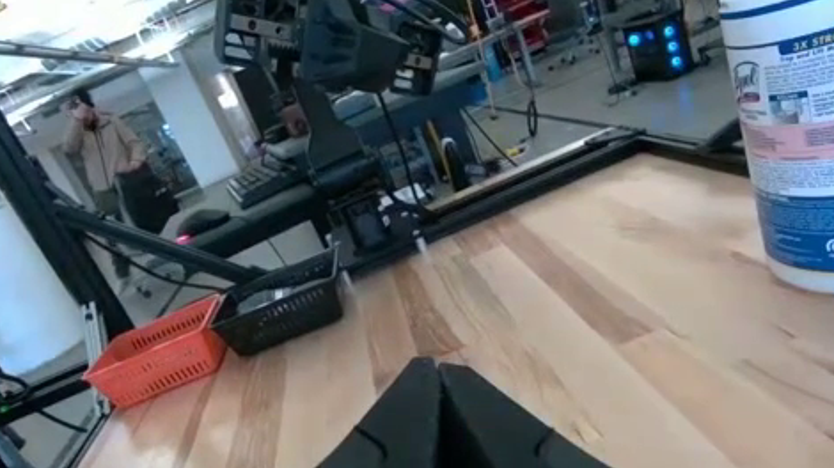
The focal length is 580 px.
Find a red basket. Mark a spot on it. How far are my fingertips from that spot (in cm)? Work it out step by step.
Where the fingertips would meet: pixel (440, 381), depth ≈ 10.9 cm
Red basket: pixel (162, 353), depth ≈ 63.3 cm
Ahead = object depth - fingertip depth = 63.3 - 10.9 = 52.4 cm
Right of the fingertips ≈ -25.5 cm
Down from the fingertips ≈ 5.9 cm
Total distance = √(ahead² + right² + down²) = √(52.4² + (-25.5)² + 5.9²) = 58.6 cm
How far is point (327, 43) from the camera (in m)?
0.401
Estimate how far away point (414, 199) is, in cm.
79.6
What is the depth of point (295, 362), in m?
0.592
